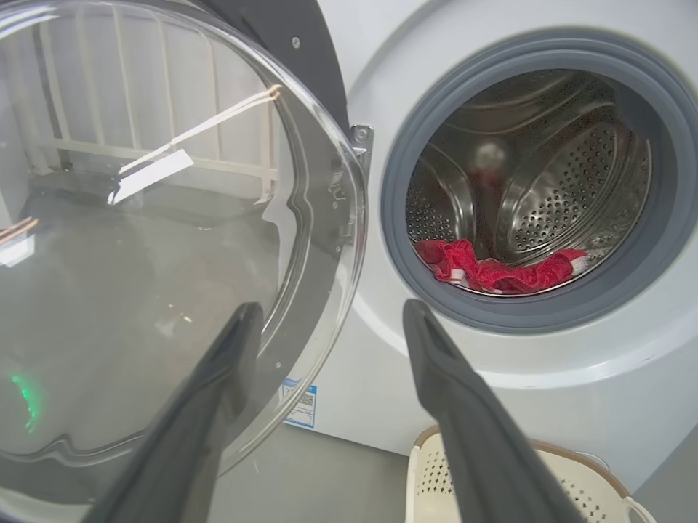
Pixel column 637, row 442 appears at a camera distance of 50.1 centimetres.
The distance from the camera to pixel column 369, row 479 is 59.8 centimetres.
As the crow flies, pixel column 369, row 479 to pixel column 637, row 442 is 41.1 centimetres.
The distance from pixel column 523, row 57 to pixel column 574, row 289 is 30.3 centimetres.
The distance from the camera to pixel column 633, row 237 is 43.8 centimetres.
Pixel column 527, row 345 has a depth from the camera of 49.6 centimetres.
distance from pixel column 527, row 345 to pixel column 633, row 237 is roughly 18.5 centimetres
